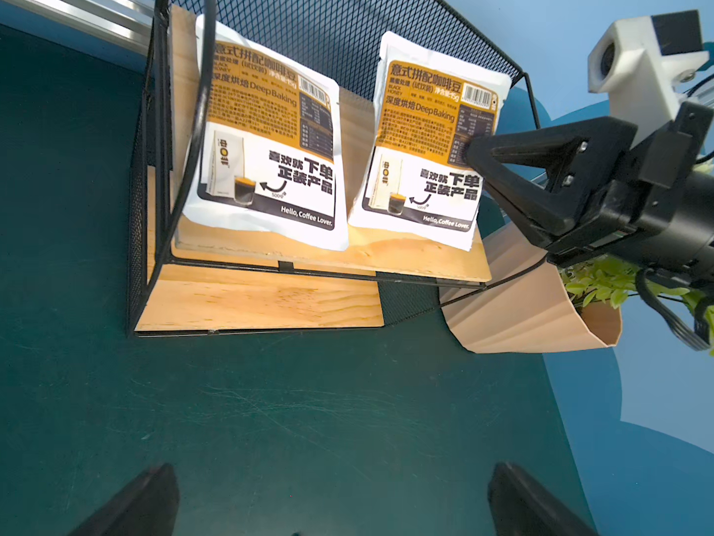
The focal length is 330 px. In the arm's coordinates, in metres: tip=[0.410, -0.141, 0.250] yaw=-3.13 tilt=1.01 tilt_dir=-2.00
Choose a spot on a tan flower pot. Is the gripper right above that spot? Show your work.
Tan flower pot: pixel (523, 316)
Spot straight below the gripper: (174, 432)
Gap right in the image ≈ 0.355 m
Gap up in the image ≈ 0.116 m
Image right, in the arm's axes = (cos(yaw), sin(yaw)) = (cos(-3.13), sin(-3.13)) = (-1.000, -0.012)
Image up, in the arm's axes = (-sin(yaw), cos(yaw)) = (0.012, -1.000)
Move = gap right × image right + gap up × image up = 0.355 × (-1.000, -0.012) + 0.116 × (0.012, -1.000) = (-0.354, -0.120) m
Goal = tip + move = (0.410, -0.141) + (-0.354, -0.120) = (0.056, -0.261) m
Length of the move = √((-0.354)² + (-0.120)²) = 0.374 m
Lined up (within 0.02 m)? 0.374 ≥ 0.02, so no
